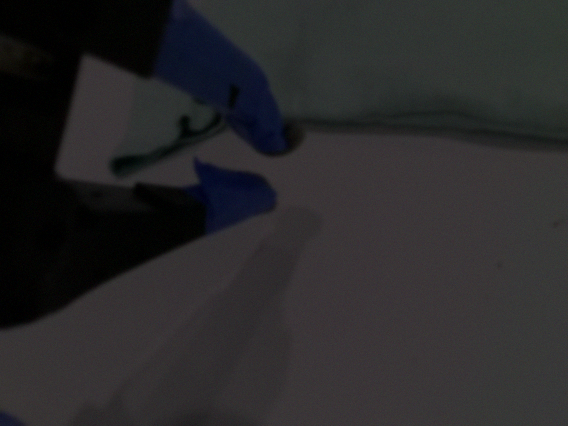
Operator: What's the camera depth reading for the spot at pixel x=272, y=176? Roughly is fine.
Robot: 19 centimetres
